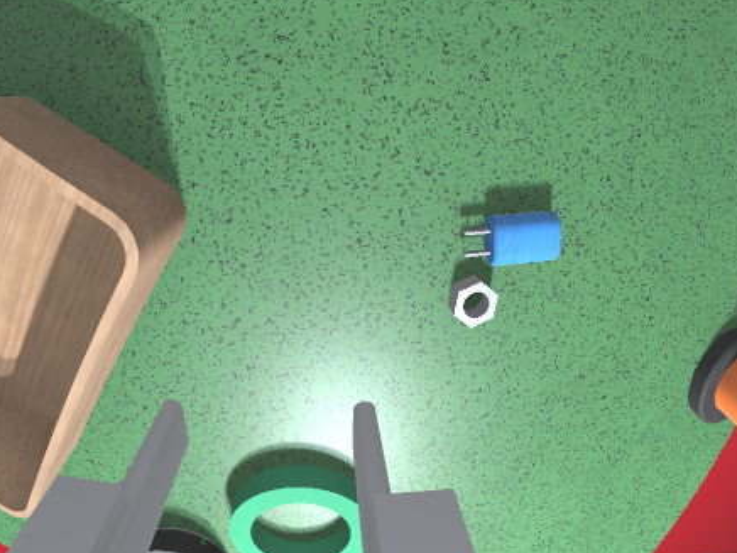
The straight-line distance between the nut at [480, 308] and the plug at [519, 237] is 5.3 centimeters.
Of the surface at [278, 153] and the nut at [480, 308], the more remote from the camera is the nut at [480, 308].
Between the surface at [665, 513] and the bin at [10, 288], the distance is 65.0 centimeters.
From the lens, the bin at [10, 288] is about 25.0 centimeters away.
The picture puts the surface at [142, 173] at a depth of 23.3 centimeters.
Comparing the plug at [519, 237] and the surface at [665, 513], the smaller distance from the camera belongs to the plug at [519, 237].
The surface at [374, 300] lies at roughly 28.3 centimeters from the camera.
